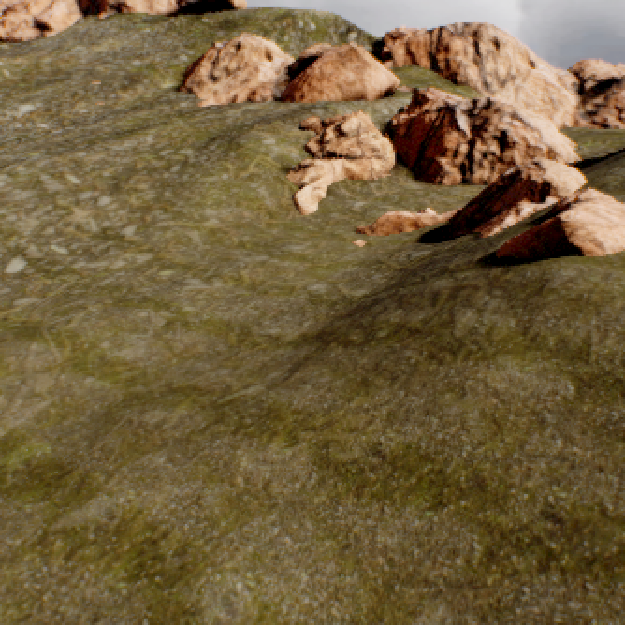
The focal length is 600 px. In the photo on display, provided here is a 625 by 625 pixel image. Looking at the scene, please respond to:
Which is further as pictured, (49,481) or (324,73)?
(324,73)

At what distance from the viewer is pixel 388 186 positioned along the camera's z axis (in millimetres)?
34471

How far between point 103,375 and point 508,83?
59.6 m

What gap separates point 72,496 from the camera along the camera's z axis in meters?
11.2

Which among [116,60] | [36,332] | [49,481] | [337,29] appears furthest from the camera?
[337,29]

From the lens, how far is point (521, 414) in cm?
1026

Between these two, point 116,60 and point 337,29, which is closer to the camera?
point 116,60

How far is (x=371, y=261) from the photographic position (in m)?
21.8

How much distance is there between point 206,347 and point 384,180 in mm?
21570

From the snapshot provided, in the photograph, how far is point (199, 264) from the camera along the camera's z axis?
23.9 meters

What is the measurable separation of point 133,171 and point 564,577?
102 feet

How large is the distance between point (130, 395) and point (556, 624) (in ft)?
33.9

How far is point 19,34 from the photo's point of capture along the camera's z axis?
78314 mm

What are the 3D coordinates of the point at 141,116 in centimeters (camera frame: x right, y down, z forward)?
(-1361, -1586, 4747)

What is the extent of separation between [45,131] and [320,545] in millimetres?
45521

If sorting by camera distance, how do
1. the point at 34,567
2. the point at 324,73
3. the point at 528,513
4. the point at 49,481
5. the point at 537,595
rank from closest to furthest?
the point at 537,595 < the point at 528,513 < the point at 34,567 < the point at 49,481 < the point at 324,73

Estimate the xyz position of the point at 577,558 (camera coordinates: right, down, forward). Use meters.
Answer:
(3.42, 3.10, 7.89)

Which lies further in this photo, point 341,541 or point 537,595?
point 341,541

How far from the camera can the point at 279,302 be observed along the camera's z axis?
19.1 m

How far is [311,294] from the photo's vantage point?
63.5 ft

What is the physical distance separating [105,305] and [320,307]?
23.7 feet

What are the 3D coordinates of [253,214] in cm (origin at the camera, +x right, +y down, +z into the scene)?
(-280, -491, 2902)

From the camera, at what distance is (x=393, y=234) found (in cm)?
2578
